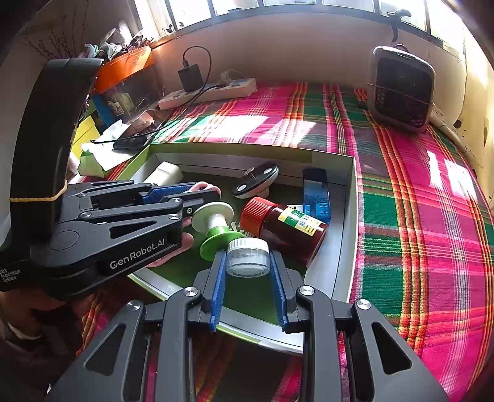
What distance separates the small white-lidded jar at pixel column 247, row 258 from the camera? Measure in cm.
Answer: It's about 10.8 cm away.
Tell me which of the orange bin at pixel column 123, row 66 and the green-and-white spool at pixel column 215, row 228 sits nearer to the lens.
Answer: The nearer one is the green-and-white spool.
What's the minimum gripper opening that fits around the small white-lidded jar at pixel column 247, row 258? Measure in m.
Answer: It's about 0.026 m across.
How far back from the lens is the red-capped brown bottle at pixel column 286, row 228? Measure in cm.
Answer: 11.5 cm.
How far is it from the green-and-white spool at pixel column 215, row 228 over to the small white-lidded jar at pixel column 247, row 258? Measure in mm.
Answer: Roughly 34 mm.
